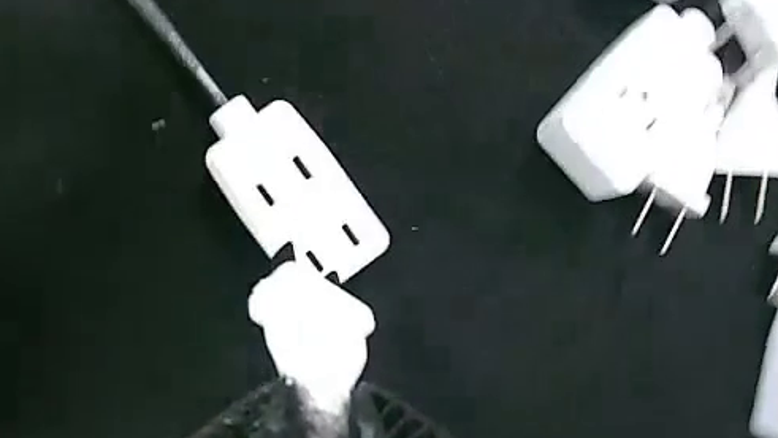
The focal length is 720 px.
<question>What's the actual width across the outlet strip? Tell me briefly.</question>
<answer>Probably around 3.0 cm.</answer>
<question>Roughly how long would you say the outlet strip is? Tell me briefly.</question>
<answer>5.7 cm, roughly.</answer>
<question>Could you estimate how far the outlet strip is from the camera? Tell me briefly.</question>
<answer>It's roughly 19.1 cm from the lens.</answer>
